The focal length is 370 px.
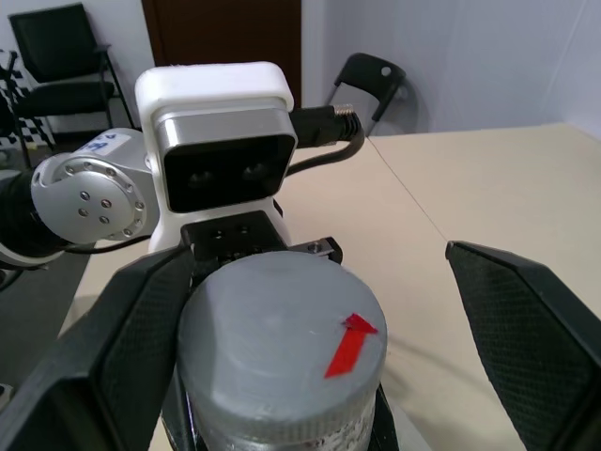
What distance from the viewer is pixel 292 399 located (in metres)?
0.065

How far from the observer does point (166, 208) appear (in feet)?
0.461

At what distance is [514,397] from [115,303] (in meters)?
0.078

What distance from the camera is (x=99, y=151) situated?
0.200m

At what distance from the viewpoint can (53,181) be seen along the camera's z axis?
0.198 metres

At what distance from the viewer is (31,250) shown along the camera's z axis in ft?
0.748

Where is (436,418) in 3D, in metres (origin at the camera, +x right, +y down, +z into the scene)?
(0.101, 0.138, 0.260)

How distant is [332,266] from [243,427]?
4.1cm

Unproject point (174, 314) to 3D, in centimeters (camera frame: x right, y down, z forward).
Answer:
(-2.6, 2.0, 8.1)

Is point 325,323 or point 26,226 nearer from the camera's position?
point 325,323

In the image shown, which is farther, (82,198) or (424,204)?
(424,204)

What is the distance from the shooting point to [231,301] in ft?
0.272

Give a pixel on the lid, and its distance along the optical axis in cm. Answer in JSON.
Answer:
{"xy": [277, 348], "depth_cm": 7.3}

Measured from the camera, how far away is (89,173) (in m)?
0.197

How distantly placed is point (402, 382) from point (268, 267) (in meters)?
0.239

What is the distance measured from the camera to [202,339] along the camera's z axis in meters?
0.078

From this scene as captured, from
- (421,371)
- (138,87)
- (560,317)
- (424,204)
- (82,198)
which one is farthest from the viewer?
(424,204)

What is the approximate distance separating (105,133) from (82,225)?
0.182 ft
